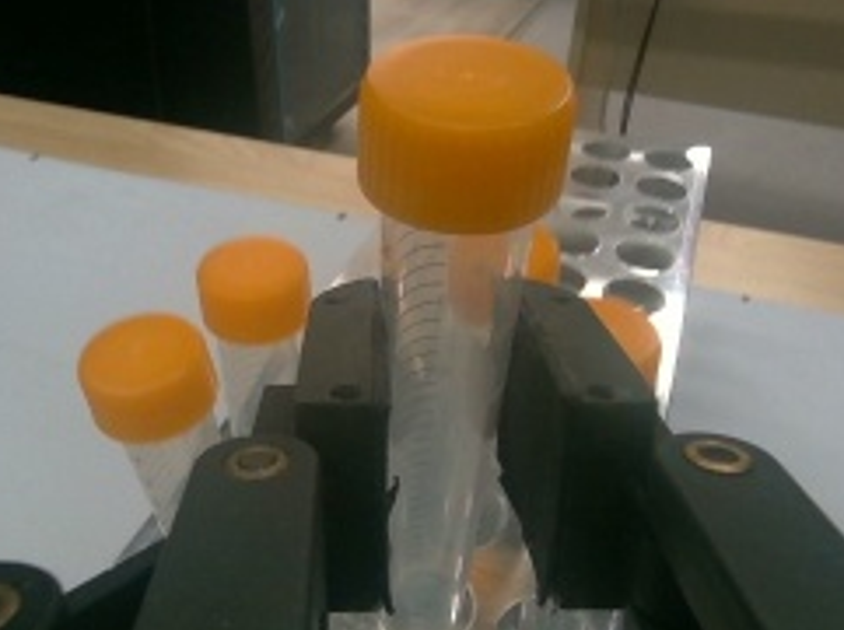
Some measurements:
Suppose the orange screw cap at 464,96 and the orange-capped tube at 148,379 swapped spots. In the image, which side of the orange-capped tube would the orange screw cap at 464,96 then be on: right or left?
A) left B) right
A)

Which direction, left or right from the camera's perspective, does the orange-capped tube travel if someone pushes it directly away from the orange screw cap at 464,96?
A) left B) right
A)

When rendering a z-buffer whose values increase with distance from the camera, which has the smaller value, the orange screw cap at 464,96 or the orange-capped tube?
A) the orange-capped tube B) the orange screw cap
B)

